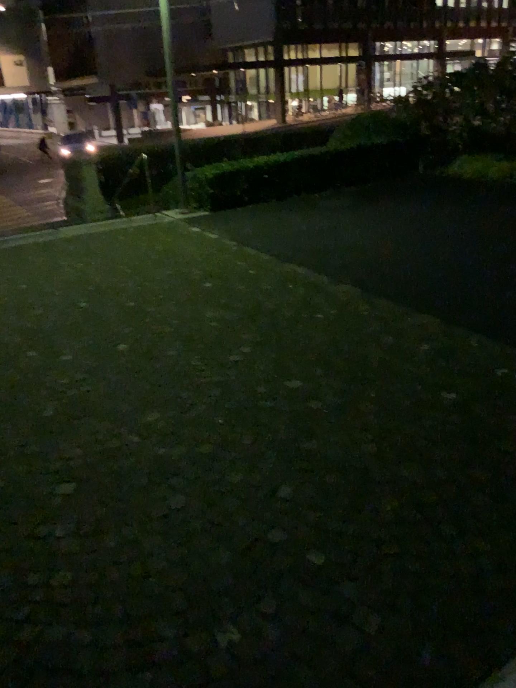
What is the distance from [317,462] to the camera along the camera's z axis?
2920 millimetres

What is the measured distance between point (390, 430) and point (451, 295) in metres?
2.19

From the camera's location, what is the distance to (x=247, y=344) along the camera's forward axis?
4328mm

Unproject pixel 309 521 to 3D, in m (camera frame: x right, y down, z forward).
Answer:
(0.23, 0.81, 2.52)

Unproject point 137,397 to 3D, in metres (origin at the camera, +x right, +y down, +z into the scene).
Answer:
(-0.77, 0.40, 3.70)

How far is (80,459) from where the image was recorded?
121 inches

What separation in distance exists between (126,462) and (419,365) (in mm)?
1986

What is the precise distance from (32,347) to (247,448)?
2340 millimetres

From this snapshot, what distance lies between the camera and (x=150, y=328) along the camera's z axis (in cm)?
477

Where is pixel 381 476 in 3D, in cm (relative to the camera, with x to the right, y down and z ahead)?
(60, 67, 277)

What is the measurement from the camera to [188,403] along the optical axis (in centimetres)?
360

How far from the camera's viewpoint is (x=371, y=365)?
3.86 metres

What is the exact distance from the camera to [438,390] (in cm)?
350

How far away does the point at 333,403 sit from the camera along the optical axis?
3.45 m

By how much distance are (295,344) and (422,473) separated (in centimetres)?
170

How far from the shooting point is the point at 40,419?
3.51m

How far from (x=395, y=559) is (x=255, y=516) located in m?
0.64
